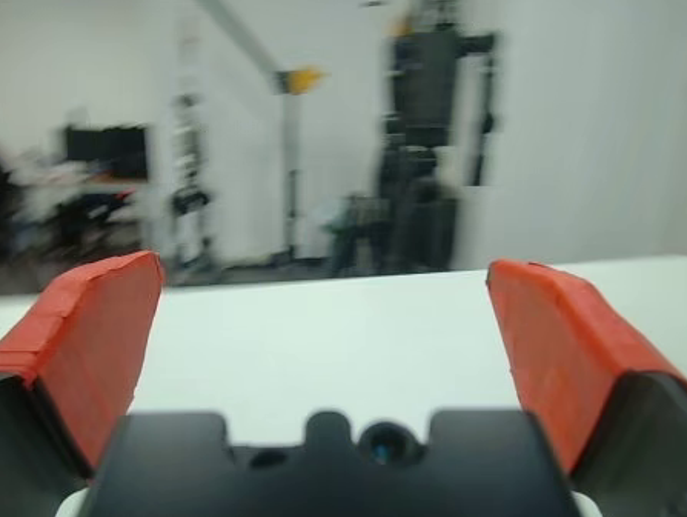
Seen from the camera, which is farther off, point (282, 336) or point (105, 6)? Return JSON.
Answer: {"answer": "point (105, 6)"}
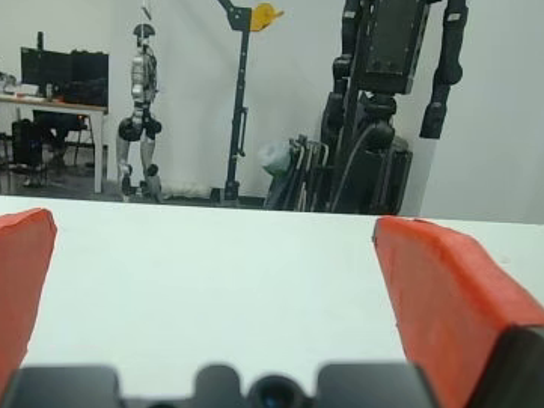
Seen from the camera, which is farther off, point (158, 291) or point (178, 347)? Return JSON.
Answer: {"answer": "point (158, 291)"}
